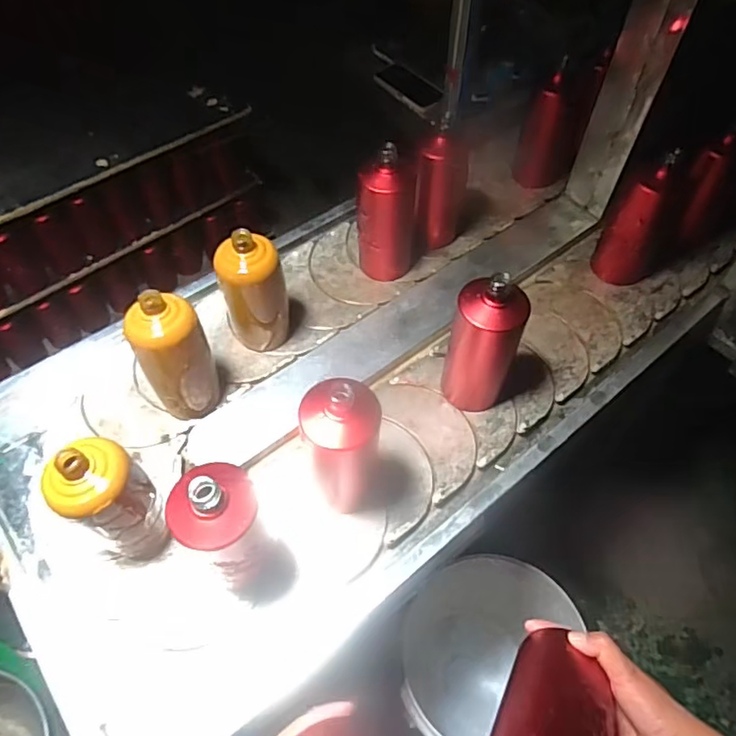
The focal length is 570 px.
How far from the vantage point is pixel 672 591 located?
1236 mm

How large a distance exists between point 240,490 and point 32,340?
119.1 cm

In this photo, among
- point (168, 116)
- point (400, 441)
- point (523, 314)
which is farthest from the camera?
point (168, 116)

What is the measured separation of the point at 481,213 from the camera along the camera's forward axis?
97.4 cm

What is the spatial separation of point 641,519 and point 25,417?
1.242m

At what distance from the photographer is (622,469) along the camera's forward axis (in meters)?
1.342

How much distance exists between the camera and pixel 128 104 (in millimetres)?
1402

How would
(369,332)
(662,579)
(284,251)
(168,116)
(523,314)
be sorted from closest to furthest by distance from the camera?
(523,314)
(369,332)
(284,251)
(662,579)
(168,116)

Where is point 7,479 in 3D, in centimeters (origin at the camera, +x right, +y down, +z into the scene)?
(-45.1, 14.0, 71.6)

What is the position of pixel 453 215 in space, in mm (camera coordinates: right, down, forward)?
(141, -252, 945)

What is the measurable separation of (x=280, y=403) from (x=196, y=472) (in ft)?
0.771

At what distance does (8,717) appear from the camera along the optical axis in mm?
1052

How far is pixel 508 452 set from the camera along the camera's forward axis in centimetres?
73.8

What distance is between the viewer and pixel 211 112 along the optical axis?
141.0 centimetres

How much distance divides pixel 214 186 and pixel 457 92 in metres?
0.768

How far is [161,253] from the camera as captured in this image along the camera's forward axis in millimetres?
1562

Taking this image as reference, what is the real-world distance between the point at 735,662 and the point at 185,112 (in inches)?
68.17

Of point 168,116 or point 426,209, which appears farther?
point 168,116

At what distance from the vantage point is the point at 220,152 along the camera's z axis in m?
1.485

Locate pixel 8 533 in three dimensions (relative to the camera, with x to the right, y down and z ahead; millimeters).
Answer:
(-419, 193, 667)

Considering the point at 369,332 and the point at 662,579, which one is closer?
the point at 369,332

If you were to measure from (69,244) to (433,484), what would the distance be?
110.6cm

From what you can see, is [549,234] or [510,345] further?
[549,234]
